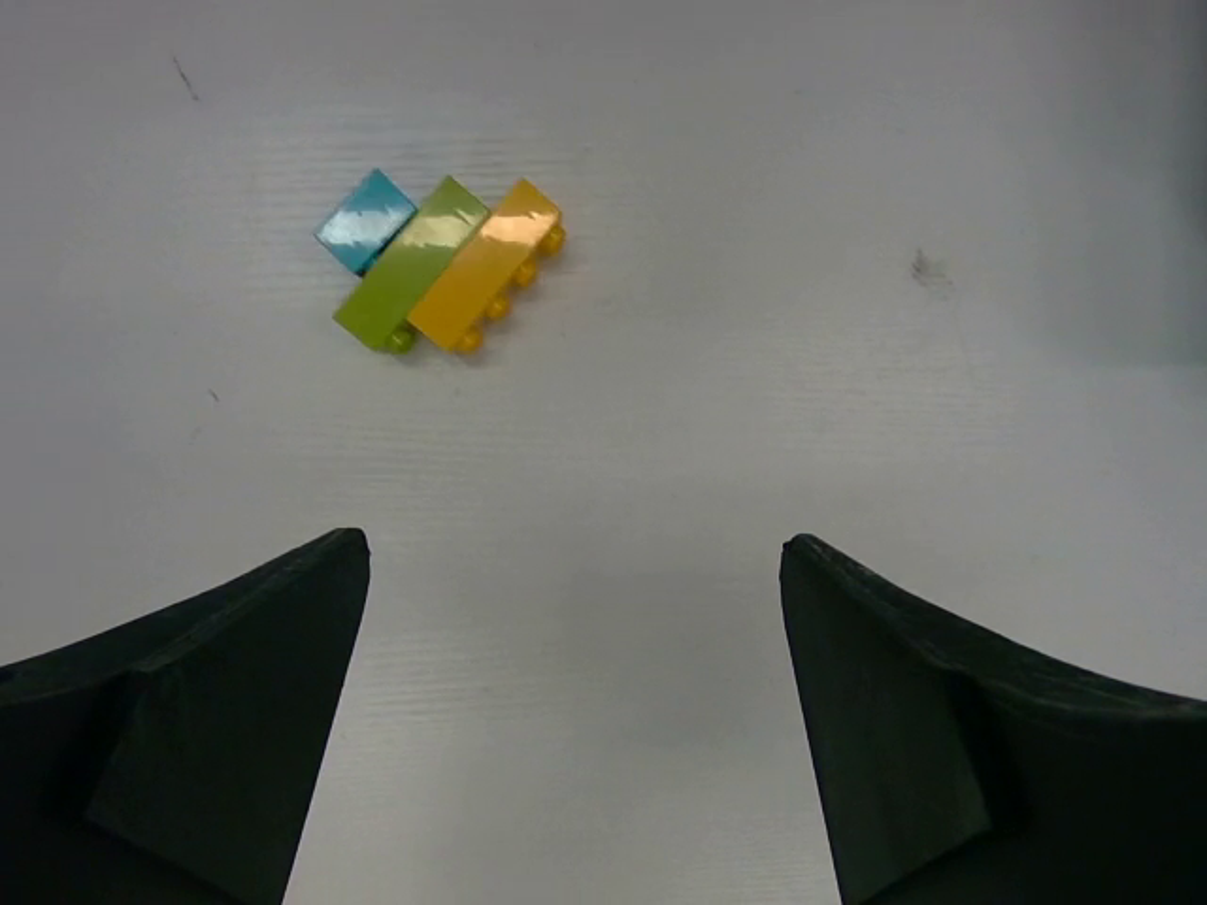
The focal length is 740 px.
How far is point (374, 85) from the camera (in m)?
0.274
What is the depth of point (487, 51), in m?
0.276
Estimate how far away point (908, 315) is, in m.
0.303
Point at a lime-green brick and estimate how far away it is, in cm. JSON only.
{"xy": [374, 312], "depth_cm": 25.4}
